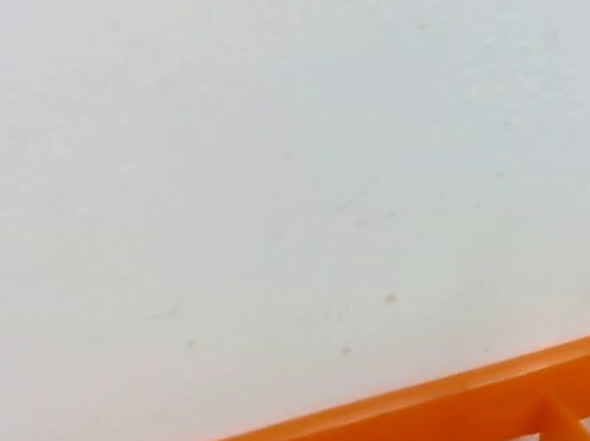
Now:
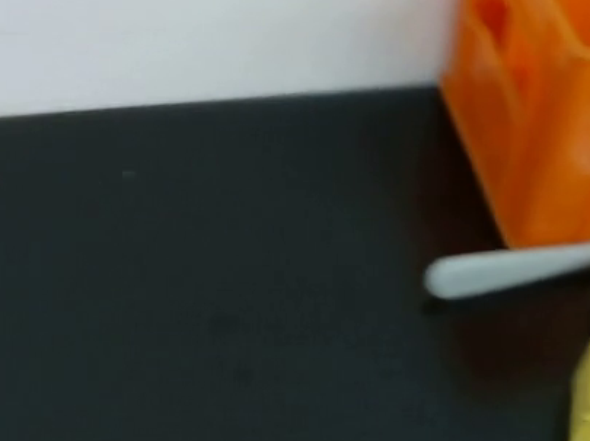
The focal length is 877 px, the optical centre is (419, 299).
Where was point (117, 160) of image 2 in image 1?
out of view
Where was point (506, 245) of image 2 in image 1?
out of view
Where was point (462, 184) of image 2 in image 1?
out of view
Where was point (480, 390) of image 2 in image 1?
out of view
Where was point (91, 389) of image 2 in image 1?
out of view
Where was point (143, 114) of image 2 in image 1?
out of view
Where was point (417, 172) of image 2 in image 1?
out of view
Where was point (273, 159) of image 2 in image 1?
out of view
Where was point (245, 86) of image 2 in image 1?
out of view
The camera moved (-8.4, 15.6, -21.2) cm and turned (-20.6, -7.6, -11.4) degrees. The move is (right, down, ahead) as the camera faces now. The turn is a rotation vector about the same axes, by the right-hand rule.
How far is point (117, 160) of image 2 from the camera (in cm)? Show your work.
Match in image 1: out of view, so can't triangulate
Estimated depth ≈ 49.2 cm
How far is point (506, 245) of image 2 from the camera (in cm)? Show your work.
Match in image 1: out of view, so can't triangulate
Estimated depth ≈ 49.0 cm
